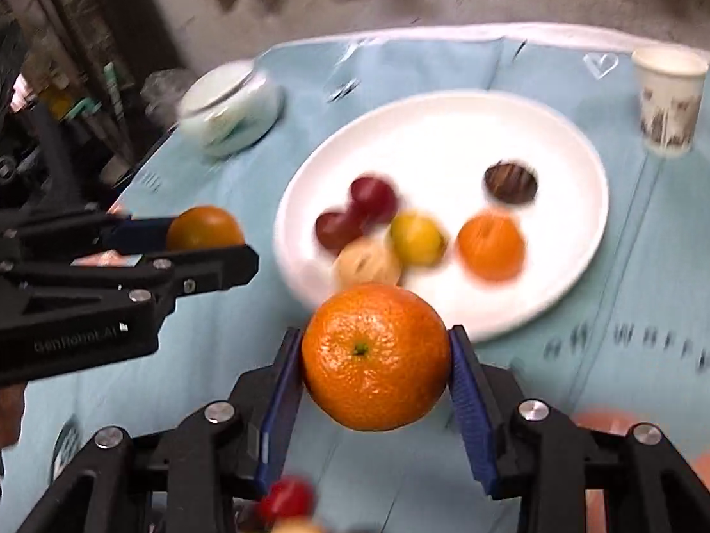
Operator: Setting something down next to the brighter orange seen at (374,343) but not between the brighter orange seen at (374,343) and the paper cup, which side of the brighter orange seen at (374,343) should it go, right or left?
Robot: left
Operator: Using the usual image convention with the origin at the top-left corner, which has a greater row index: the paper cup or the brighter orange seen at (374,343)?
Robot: the brighter orange
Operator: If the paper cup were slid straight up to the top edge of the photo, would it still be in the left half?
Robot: no
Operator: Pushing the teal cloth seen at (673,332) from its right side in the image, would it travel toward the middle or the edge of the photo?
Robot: the middle
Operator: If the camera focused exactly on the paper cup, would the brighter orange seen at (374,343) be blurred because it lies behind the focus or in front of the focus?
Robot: in front of the focus
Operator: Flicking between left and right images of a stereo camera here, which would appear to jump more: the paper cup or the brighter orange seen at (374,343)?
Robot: the brighter orange
